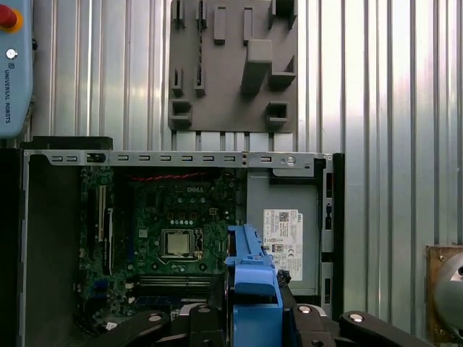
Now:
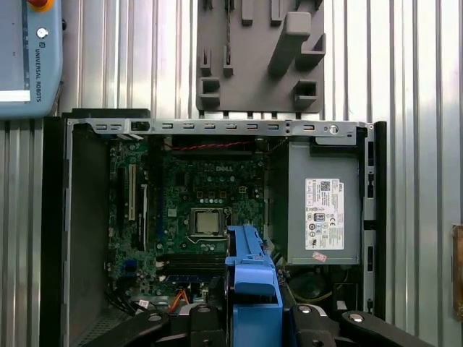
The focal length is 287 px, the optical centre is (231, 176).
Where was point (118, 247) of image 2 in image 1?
[89, 268]
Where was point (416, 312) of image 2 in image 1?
hidden
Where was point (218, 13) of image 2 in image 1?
[190, 32]
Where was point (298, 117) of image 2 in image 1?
[270, 138]
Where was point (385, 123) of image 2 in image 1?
[343, 155]
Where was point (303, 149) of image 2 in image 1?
[262, 179]
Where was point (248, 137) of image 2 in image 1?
[205, 168]
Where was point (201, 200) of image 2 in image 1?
[171, 221]
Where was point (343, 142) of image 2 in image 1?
[301, 174]
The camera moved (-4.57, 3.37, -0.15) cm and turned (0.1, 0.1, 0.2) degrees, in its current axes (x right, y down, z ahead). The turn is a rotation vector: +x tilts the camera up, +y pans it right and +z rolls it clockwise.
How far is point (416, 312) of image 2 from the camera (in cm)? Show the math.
Same point in image 1: hidden, so can't triangulate
Depth by eye ≈ 46.8 cm
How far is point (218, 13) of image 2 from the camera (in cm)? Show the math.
Same point in image 1: (190, 32)
Lens distortion: small
Corrected for the turn = (190, 32) rotated by (-0.1, -0.1, -0.2) degrees = (189, 33)
Parallax in x = 189 − 218 = -29 px
Pixels from centre = 189 − 231 = -42 px
Depth = (focal length × move right − pixels from centre × move ahead) ÷ parallax = (287 × (-4.57) − (-42) × (-0.15)) ÷ (-29) = (-1311.59 − 6.3) ÷ (-29) = -1317.89 ÷ (-29) = 45.4 cm
